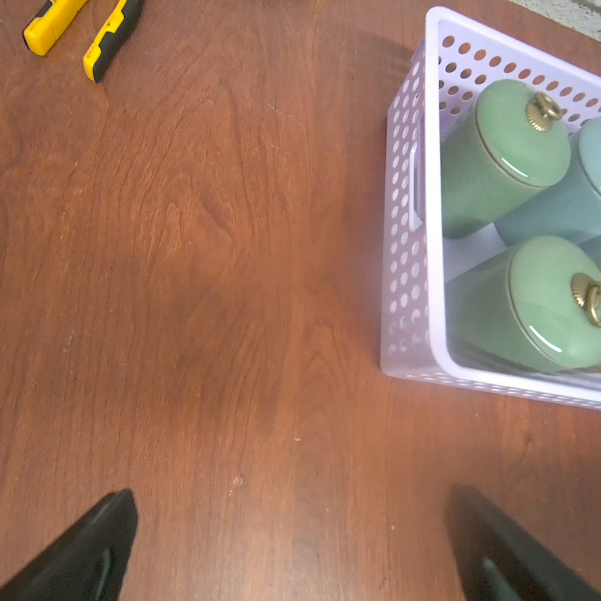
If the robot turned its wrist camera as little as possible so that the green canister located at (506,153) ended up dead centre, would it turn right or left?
Right
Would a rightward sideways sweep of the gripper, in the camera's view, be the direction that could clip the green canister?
Yes
